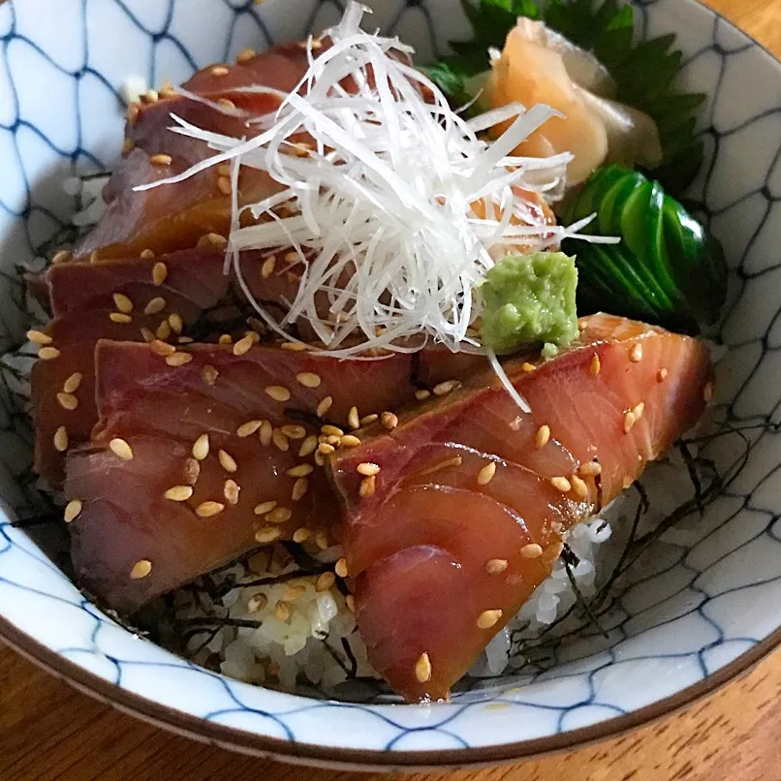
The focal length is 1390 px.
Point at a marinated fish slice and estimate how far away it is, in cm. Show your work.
Pixel: (548, 443)
Edge pixels: (357, 609), (679, 335)
Apparent span = √((679 − 357)² + (609 − 335)²) = 423 px
True span ≈ 7.1 cm
Distance = focal length × true span ÷ apparent span = 1390 × 7.1 ÷ 423 = 23.3 cm
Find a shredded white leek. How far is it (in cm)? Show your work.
Pixel: (386, 197)
Edge pixels: (176, 119), (486, 266)
Apparent span = √((486 − 176)² + (266 − 119)²) = 343 px
True span ≈ 6.1 cm
Distance = focal length × true span ÷ apparent span = 1390 × 6.1 ÷ 343 = 24.7 cm
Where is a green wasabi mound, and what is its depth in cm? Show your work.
Pixel: (530, 301)
Edge pixels: (486, 345), (574, 259)
Apparent span = √((574 − 486)² + (345 − 259)²) = 123 px
True span ≈ 2.1 cm
Distance = focal length × true span ÷ apparent span = 1390 × 2.1 ÷ 123 = 23.7 cm
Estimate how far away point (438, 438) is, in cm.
22.9
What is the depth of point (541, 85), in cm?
27.6
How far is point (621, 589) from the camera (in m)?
0.253
